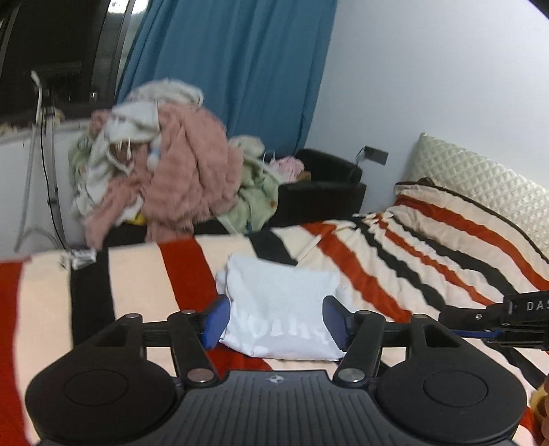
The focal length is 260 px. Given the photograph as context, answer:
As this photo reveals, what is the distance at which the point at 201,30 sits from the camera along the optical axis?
121.0cm

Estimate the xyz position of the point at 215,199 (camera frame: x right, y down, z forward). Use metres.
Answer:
(-0.269, -0.110, 1.147)

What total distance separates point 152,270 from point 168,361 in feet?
0.722

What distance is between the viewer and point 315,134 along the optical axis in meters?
1.997

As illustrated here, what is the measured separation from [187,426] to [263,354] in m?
0.353

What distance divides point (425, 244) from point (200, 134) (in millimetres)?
1071

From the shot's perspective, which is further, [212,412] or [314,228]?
[314,228]

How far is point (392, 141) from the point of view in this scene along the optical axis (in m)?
1.477

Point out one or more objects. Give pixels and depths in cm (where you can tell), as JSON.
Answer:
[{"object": "blue curtain", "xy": [233, 68], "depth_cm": 148.7}, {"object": "striped bedspread", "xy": [144, 275], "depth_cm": 44.2}, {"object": "black armchair", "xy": [323, 185], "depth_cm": 138.7}, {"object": "quilted pillow", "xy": [481, 182], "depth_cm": 97.6}, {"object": "folded white garment", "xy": [281, 309]}]

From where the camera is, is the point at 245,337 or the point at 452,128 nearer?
the point at 245,337

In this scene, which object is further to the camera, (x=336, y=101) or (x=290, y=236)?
(x=336, y=101)

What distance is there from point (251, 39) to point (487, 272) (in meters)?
1.863

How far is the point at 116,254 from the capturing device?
459 millimetres

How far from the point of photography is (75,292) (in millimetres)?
350

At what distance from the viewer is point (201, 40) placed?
1248 millimetres

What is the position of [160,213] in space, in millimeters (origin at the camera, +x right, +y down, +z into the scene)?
(-450, -41, 942)

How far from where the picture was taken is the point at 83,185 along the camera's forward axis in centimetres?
94.3

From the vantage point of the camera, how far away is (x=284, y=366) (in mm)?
353
